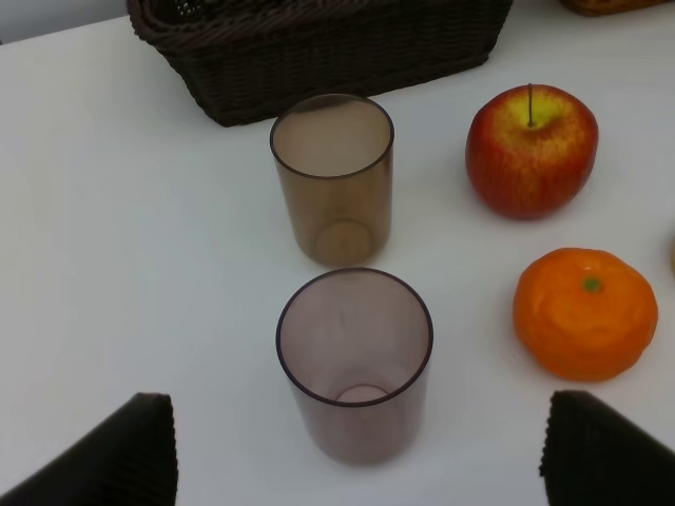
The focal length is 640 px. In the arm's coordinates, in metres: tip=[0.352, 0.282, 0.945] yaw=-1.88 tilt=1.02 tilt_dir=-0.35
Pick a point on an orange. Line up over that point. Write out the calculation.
Orange: pixel (585, 312)
Spot straight below the gripper: below the image
Offset right in the image ~ 0.142 m
Offset up in the image ~ 0.130 m
Image right, in the arm's axes = (cos(yaw), sin(yaw)) = (cos(-1.88), sin(-1.88)) = (-0.304, -0.953)
Image up, in the arm's axes = (-sin(yaw), cos(yaw)) = (0.953, -0.304)
Move = offset right * image right + offset up * image up = 0.142 * (-0.304, -0.953) + 0.130 * (0.953, -0.304) = (0.081, -0.175) m
Target = tip + move = (0.352, 0.282) + (0.081, -0.175) = (0.433, 0.107) m
Distance to move = sqrt(0.081**2 + (-0.175)**2) = 0.193 m
Lined up already (within 0.02 m)? 0.193 >= 0.02, so no
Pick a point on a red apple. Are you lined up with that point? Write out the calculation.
Red apple: pixel (529, 151)
Spot straight below the gripper: below the image
Offset right in the image ~ 0.127 m
Offset up in the image ~ 0.239 m
Image right, in the arm's axes = (cos(yaw), sin(yaw)) = (cos(-1.88), sin(-1.88)) = (-0.304, -0.953)
Image up, in the arm's axes = (-sin(yaw), cos(yaw)) = (0.953, -0.304)
Move = offset right * image right + offset up * image up = 0.127 * (-0.304, -0.953) + 0.239 * (0.953, -0.304) = (0.189, -0.194) m
Target = tip + move = (0.352, 0.282) + (0.189, -0.194) = (0.541, 0.088) m
Distance to move = sqrt(0.189**2 + (-0.194)**2) = 0.271 m
Lined up (within 0.02 m)? 0.271 >= 0.02, so no
